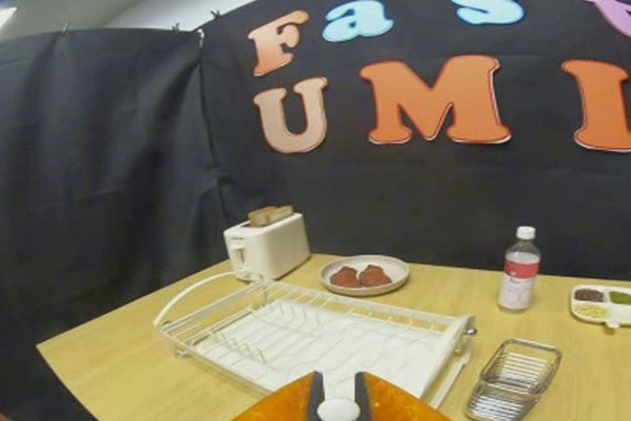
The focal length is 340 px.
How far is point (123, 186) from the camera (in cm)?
100.3
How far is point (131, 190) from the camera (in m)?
1.032
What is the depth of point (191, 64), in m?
1.067
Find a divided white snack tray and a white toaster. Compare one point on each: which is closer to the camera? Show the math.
Divided white snack tray: at (608, 304), depth: about 44.8 cm
White toaster: at (267, 245), depth: about 76.8 cm
Compare the depths: 44.8 < 76.8
Answer: divided white snack tray
